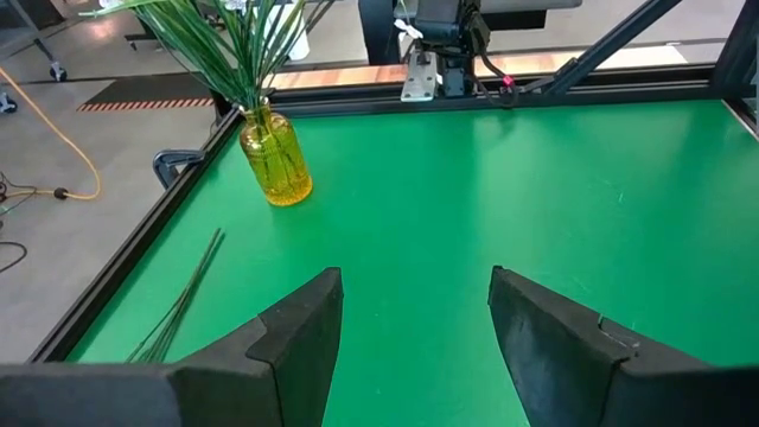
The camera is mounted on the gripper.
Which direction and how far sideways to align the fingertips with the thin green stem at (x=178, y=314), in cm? Probably 21.8 cm left.
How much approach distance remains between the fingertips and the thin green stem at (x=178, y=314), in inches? 9.1 in forward.
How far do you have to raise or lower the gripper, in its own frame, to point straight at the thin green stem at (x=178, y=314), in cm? Go 17.0 cm down.
